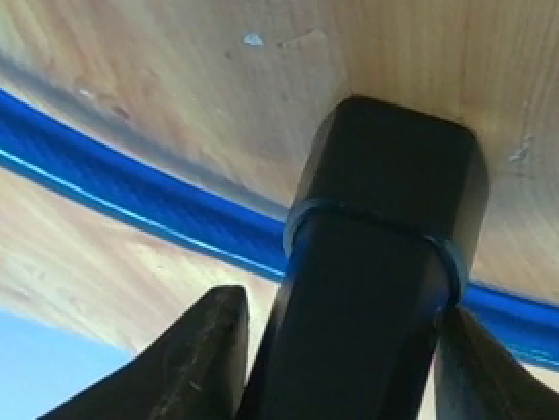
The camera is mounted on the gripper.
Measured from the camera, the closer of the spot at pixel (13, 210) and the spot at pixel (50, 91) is the spot at pixel (50, 91).
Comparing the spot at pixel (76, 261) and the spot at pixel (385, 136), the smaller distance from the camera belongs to the spot at pixel (385, 136).
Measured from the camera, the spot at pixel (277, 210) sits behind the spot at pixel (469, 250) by 59 mm.
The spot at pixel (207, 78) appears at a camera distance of 135 mm.
